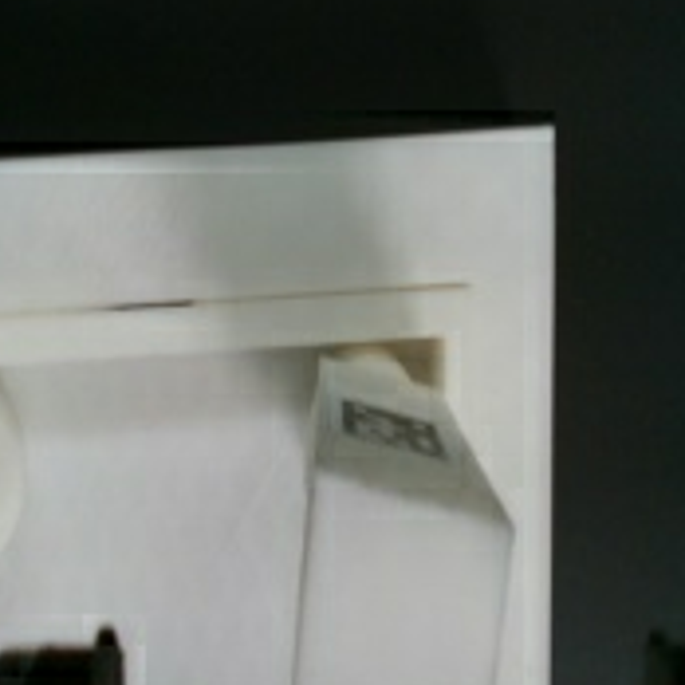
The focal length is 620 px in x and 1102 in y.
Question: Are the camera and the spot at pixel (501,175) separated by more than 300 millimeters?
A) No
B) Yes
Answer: A

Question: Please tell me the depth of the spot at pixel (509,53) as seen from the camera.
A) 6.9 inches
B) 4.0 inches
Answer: A

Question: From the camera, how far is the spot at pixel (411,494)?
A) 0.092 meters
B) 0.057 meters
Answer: A

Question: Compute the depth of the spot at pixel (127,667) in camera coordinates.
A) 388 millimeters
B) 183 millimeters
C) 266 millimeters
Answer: B

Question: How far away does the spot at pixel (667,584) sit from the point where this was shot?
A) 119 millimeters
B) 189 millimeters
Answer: B

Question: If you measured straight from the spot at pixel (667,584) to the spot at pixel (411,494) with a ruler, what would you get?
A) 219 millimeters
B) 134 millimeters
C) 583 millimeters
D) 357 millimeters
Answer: B

